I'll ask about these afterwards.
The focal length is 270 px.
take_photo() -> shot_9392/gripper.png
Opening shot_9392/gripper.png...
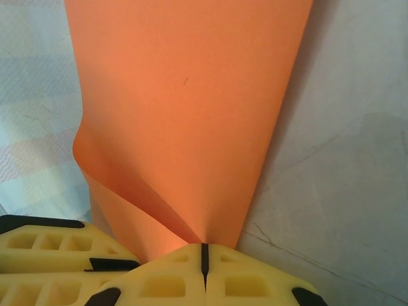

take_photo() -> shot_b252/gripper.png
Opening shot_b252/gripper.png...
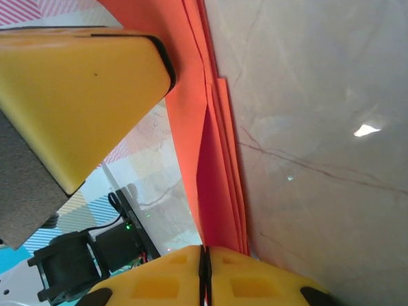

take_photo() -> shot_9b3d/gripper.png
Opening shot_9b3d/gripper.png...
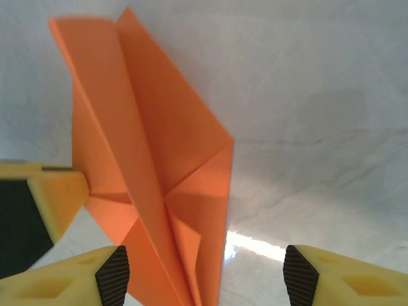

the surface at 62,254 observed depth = 20.2 cm
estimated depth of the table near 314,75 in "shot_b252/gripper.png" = 4.2 cm
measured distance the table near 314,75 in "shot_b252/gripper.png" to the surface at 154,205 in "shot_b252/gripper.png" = 19.8 cm
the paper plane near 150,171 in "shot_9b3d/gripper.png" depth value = 15.0 cm
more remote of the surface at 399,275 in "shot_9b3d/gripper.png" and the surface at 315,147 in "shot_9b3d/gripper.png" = the surface at 315,147 in "shot_9b3d/gripper.png"
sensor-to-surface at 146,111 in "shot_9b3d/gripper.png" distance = 15.5 cm
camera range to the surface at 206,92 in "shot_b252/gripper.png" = 6.8 cm
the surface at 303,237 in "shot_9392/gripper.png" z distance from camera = 7.0 cm
